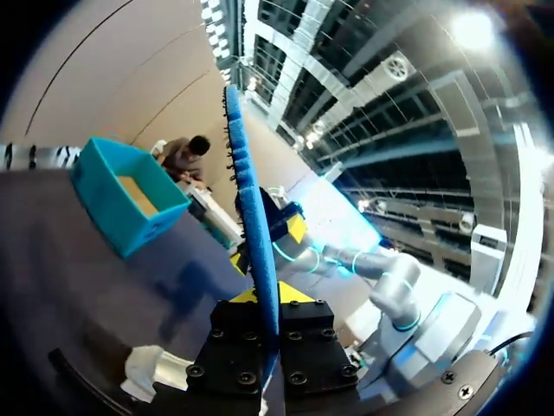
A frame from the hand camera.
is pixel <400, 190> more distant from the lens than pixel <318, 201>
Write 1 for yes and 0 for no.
1
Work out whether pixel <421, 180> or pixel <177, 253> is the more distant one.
Pixel <421, 180> is deeper.
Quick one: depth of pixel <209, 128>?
It's 2.22 metres away.
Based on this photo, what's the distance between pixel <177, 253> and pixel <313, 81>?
Just about 6.09 metres.
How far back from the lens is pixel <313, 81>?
Somewhere near 4.60 metres.
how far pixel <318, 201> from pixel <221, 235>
Looks like 1.15 metres.
